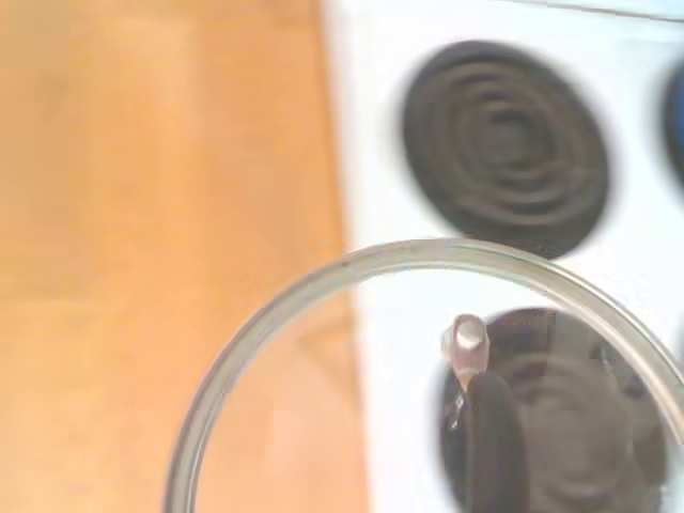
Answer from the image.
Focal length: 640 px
So which is further, the surface at (17, 73) or the surface at (420, 160)?
the surface at (420, 160)
Camera distance of the surface at (301, 359)?
about 42.9cm
Is the surface at (52, 302) farther from the camera than the surface at (333, 73), or is it the other way around?
the surface at (333, 73)
camera to the surface at (293, 242) distance pls
about 44.5cm
Need depth of the surface at (360, 414) from the camera.
about 43.0cm
how far the surface at (360, 414) from the surface at (301, 359)
about 5.4cm
Measure how far the surface at (52, 302) and the surface at (420, 160) are from each other.
about 27.4cm
